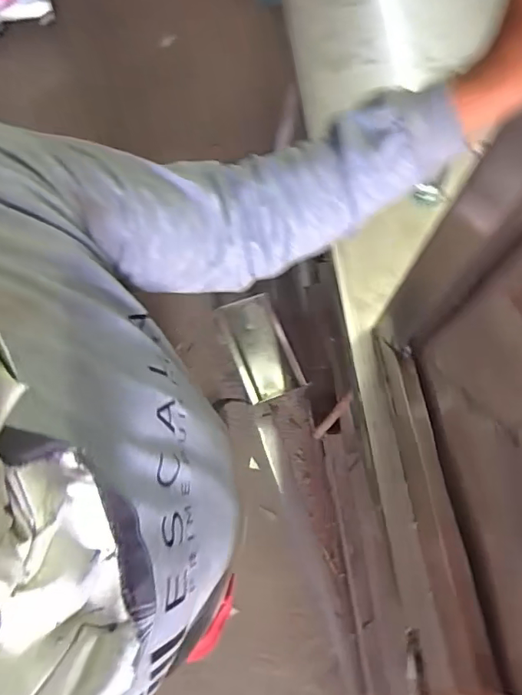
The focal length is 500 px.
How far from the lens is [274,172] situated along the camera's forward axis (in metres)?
0.412

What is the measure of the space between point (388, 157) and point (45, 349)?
0.876 feet

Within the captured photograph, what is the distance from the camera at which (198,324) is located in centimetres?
149.2

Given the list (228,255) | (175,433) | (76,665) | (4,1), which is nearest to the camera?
(76,665)

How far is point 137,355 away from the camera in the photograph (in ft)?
1.126

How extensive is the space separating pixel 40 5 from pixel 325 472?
1.805m

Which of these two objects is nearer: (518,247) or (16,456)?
(16,456)

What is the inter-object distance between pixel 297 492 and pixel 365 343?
75.2 centimetres

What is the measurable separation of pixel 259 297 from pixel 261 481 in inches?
21.36

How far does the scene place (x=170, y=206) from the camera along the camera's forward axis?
372 millimetres

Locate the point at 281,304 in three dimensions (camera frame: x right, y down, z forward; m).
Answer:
(0.063, -0.135, 1.559)

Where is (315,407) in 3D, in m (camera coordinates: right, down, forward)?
(0.175, 0.195, 1.617)

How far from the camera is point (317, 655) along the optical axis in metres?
1.279

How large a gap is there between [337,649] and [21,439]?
133.0 cm

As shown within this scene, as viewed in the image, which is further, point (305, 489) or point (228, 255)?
point (305, 489)

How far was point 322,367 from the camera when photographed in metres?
1.562

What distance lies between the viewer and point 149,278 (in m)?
0.392

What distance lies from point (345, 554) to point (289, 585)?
17.9cm

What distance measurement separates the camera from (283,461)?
1498 millimetres

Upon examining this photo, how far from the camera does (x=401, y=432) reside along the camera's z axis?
2.653 ft

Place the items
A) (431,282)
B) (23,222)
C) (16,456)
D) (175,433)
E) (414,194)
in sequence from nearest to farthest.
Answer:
(16,456), (23,222), (175,433), (431,282), (414,194)

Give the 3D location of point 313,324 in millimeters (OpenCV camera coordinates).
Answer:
(160, -71, 1522)
